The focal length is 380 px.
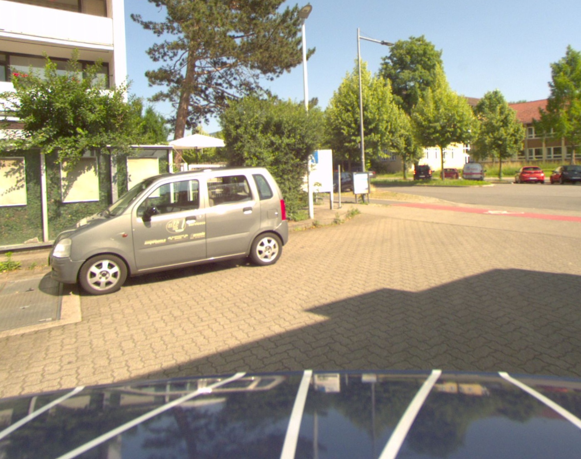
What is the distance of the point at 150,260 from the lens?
543 centimetres

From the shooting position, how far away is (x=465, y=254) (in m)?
7.23

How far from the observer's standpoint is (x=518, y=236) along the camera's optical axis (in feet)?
28.9

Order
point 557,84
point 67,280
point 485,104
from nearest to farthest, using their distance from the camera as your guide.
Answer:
point 67,280
point 557,84
point 485,104

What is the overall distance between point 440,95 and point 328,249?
74.4 ft

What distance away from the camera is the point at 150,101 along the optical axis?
13895 millimetres

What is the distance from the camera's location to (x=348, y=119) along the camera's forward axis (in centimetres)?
2213

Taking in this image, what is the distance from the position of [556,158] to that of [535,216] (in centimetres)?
6095

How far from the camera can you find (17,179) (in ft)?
22.9

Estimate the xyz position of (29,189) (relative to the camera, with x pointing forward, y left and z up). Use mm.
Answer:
(7131, 4712, 750)

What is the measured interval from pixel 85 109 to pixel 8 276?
3141 millimetres

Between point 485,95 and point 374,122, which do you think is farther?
point 485,95

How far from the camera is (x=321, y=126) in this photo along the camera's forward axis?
29.8 feet

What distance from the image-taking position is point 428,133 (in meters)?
26.4

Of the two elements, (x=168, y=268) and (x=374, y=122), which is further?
(x=374, y=122)

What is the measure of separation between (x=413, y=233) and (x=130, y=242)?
683cm

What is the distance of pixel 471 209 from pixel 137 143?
13.7 m

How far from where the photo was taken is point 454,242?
839 cm

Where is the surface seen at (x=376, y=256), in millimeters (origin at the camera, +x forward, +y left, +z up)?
(7663, -1751, -511)

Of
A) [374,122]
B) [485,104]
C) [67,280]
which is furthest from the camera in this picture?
[485,104]

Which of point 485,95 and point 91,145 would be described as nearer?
point 91,145

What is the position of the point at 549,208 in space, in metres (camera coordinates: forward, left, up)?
(15.19, -10.74, 0.86)

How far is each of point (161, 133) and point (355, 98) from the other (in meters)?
16.2
